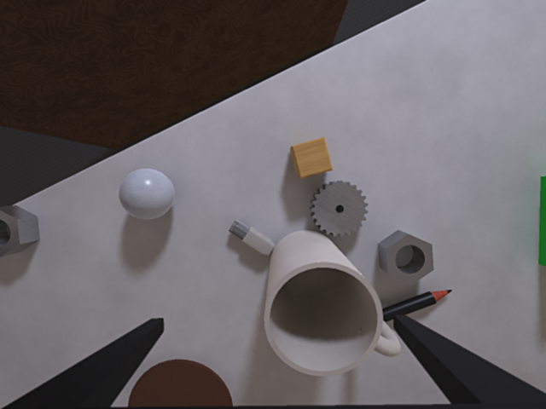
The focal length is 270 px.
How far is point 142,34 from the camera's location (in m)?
0.59

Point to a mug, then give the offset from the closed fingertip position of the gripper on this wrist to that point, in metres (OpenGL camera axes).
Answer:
(322, 308), offset (0.038, -0.034, -0.105)

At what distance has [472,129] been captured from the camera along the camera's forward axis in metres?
0.24

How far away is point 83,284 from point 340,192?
255mm

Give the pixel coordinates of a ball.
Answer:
(146, 193)

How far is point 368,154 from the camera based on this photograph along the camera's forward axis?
0.25 m

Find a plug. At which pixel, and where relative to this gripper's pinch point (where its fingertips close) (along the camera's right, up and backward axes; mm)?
(252, 238), offset (-20, 23, -119)

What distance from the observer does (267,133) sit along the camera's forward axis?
0.810 ft

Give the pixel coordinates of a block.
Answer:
[310, 158]

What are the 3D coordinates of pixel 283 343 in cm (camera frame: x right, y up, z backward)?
(0.6, -8.4, -16.4)

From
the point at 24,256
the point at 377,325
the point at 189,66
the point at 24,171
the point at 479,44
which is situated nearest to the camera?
the point at 377,325

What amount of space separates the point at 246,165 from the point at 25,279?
0.24 meters

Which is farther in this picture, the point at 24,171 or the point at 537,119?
the point at 24,171

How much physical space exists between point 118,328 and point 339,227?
0.23 meters

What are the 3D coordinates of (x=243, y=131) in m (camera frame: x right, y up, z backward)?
(-0.027, 0.066, -0.247)

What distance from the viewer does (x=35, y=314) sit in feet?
0.87

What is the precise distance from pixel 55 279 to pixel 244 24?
720mm

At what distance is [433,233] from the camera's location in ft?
0.82

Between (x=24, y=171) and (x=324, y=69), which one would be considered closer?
(x=324, y=69)

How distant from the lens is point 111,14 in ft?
1.66

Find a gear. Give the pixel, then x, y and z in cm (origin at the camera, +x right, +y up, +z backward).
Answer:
[345,212], at (6.2, -0.7, -23.4)

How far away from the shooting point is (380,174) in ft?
0.81

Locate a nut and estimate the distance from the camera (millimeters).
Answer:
(416,262), 242 millimeters
